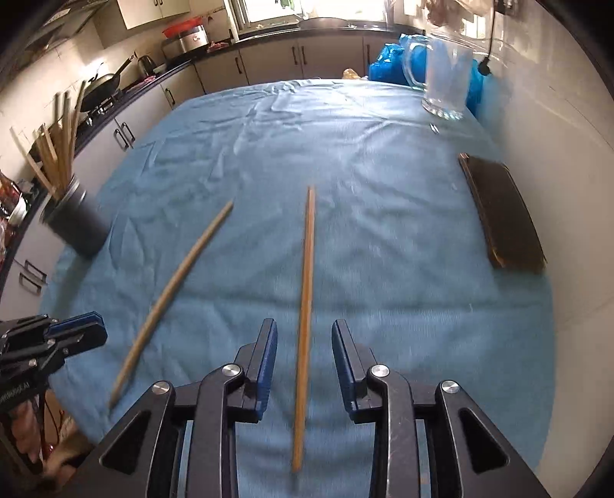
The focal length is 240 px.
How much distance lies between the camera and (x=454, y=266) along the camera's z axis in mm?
170

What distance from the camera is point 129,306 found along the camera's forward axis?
18.9cm

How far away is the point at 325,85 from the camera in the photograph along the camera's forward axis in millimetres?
382

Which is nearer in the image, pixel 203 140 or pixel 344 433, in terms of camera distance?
pixel 344 433

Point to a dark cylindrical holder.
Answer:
(75, 226)

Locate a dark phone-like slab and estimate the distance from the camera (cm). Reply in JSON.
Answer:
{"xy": [502, 215], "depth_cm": 17.7}

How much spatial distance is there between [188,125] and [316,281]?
426 mm

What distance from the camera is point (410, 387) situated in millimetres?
66

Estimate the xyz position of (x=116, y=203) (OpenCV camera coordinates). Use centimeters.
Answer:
(-30.1, -9.8, 28.3)

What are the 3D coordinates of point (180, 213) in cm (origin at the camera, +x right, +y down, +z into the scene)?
(-14.0, -5.9, 24.1)

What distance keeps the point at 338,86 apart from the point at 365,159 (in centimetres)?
27.6

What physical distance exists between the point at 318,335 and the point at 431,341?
83mm

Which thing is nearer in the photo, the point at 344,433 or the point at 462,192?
the point at 344,433

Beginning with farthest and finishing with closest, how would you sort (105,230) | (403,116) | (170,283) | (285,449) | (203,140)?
(203,140)
(403,116)
(105,230)
(170,283)
(285,449)

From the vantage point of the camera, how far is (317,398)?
5.40 inches

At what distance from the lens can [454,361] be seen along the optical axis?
0.133 m

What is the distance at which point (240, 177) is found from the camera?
0.255m

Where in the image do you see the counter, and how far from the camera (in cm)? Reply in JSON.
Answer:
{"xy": [383, 192], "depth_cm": 21.8}

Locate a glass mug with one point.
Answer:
(445,77)

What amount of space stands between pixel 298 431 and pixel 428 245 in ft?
0.581

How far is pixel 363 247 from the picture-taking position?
190 millimetres
